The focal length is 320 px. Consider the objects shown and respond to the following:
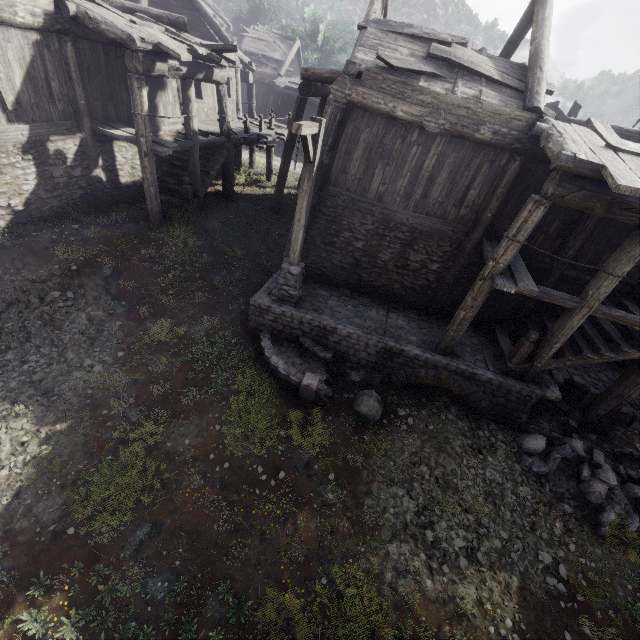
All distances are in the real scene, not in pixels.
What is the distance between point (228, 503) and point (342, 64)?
46.6 m

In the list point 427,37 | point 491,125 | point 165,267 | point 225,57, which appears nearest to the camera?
point 491,125

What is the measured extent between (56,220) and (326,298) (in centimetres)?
868

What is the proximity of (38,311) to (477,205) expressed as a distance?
40.3 feet

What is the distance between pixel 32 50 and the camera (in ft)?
27.3

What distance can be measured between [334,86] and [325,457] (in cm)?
922

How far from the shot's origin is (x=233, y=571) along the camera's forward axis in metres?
5.96

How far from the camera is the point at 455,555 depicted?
6.82 metres

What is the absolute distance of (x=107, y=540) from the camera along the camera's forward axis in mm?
5895

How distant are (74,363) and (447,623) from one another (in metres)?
10.1

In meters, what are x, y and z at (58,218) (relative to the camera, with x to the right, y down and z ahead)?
(-8.06, -3.13, 9.87)

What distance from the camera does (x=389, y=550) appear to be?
6.67 m

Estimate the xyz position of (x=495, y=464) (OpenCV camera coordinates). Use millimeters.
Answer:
(4589, 3778, 8367)

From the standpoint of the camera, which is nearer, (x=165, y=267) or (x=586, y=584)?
(x=586, y=584)

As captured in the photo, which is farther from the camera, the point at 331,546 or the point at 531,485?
the point at 531,485

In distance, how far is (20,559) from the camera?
5496mm

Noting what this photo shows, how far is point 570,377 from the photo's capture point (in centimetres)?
953

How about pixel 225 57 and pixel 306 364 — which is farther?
pixel 225 57

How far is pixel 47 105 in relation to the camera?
901 centimetres

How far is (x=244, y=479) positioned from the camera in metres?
7.07

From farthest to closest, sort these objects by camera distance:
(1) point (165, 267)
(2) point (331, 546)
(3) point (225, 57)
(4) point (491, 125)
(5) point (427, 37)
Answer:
(3) point (225, 57)
(1) point (165, 267)
(5) point (427, 37)
(4) point (491, 125)
(2) point (331, 546)

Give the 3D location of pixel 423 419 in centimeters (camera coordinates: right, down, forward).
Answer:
(288, 277, 891)

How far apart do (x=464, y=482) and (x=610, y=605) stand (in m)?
3.40
